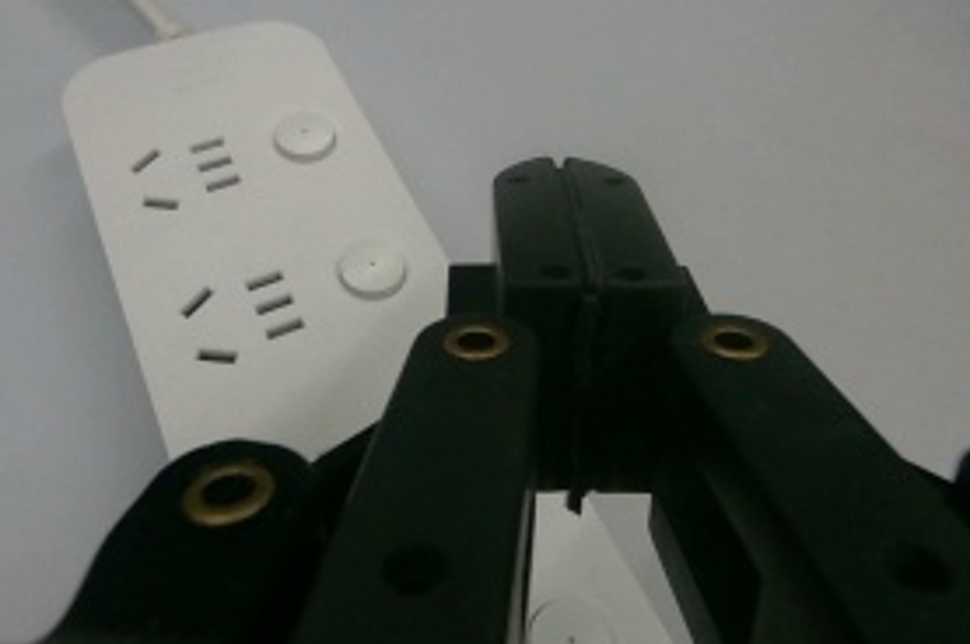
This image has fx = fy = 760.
Moving the power strip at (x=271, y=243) the greatest distance sideways to touch a side border, which border, left or right, would it touch? -> right
To grab the power strip, should the gripper move toward the right or left side of the image? -> left
